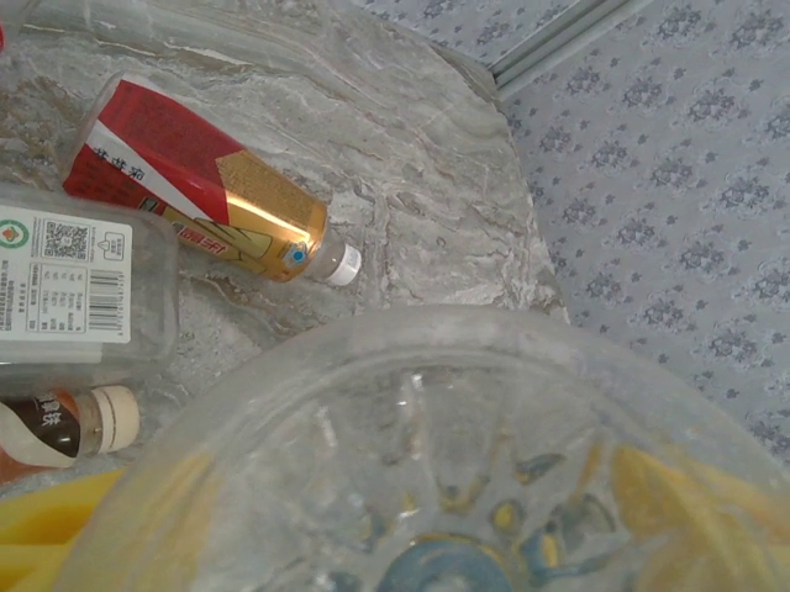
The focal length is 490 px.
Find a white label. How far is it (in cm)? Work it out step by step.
Position in the image: (64, 264)
Edge pixels: (64, 340), (66, 214)
Apparent size = √((66 - 64)² + (340 - 214)²) = 126 px
Actual size ≈ 5.9 cm
Depth = focal length · actual size / apparent size = 490 · 5.9 / 126 = 22.9 cm
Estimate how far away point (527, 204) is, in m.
0.669
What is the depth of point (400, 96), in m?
0.529
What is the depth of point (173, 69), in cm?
34.4
